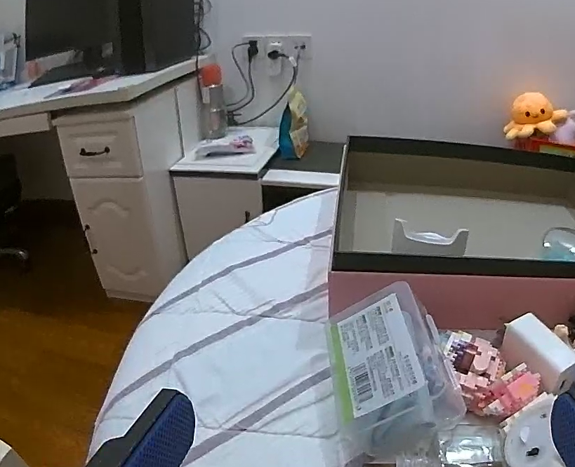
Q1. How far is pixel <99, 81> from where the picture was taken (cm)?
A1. about 121.8 centimetres

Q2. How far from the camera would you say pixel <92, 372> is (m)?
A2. about 1.172 metres

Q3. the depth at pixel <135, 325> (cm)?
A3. about 134.7 centimetres

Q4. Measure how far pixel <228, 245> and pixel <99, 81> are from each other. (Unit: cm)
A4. about 111.2 centimetres

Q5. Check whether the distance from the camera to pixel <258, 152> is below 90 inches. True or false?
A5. true

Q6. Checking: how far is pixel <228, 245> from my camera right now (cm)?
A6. about 38.6 centimetres

